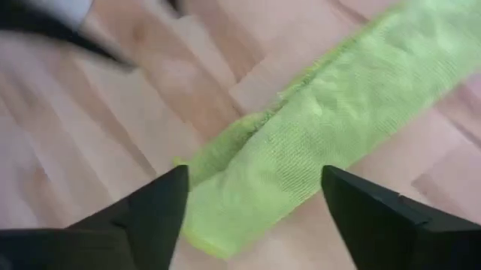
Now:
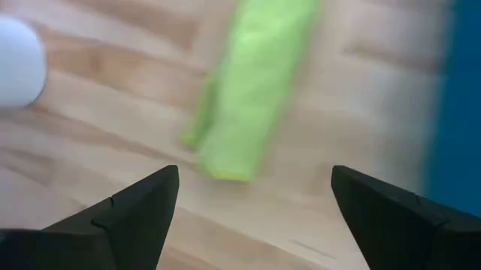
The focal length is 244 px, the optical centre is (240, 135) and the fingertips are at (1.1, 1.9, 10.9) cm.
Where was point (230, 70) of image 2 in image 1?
[269, 130]
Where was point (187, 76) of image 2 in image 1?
[223, 103]
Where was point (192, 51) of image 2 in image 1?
[241, 80]
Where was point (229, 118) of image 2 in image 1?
[241, 184]
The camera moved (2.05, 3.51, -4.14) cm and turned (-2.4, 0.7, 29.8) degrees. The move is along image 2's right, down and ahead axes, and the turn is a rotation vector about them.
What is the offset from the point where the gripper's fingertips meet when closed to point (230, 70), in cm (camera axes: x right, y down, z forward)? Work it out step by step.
In image 1: (269, 130)
Lens distortion: small
With the camera's turn undone = (269, 130) rotated by (2.4, -0.7, -29.8) degrees = (257, 107)
Shift in y = 107 - 70 = 37 px
Pixels from centre = 107 - 135 = -28 px
Depth = (focal length * move down - pixels from centre * move ahead) / shift = (244 * 3.51 - (-28) * (-4.14)) / 37 = (856.44 - 115.92) / 37 = 740.52 / 37 = 20.0 cm
Right of the camera = (x - centre x) * depth / focal length = (230 - 240) * 20.0 / 244 = -0.8 cm
Down from the camera = (y - centre y) * depth / focal length = (70 - 135) * 20.0 / 244 = -5.3 cm
Offset = (right, down, depth) - fingertips = (-0.8, -5.3, 20.0) - (1.1, 1.9, 10.9) = (-1.9, -7.2, 9.1) cm
Would closing now pinch that exact spot? no
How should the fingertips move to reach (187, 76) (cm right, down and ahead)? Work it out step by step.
In image 1: (223, 103)
Lens distortion: small
With the camera's turn undone = (223, 103) rotated by (2.4, -0.7, -29.8) degrees = (204, 107)
Shift in y = 107 - 76 = 31 px
Pixels from centre = 107 - 135 = -28 px
Depth = (focal length * move down - pixels from centre * move ahead) / shift = (244 * 3.51 - (-28) * (-4.14)) / 31 = (856.44 - 115.92) / 31 = 740.52 / 31 = 23.9 cm
Right of the camera = (x - centre x) * depth / focal length = (187 - 240) * 23.9 / 244 = -5.2 cm
Down from the camera = (y - centre y) * depth / focal length = (76 - 135) * 23.9 / 244 = -5.8 cm
Offset = (right, down, depth) - fingertips = (-5.2, -5.8, 23.9) - (1.1, 1.9, 10.9) = (-6.3, -7.7, 13.0) cm
Would closing now pinch that exact spot? no
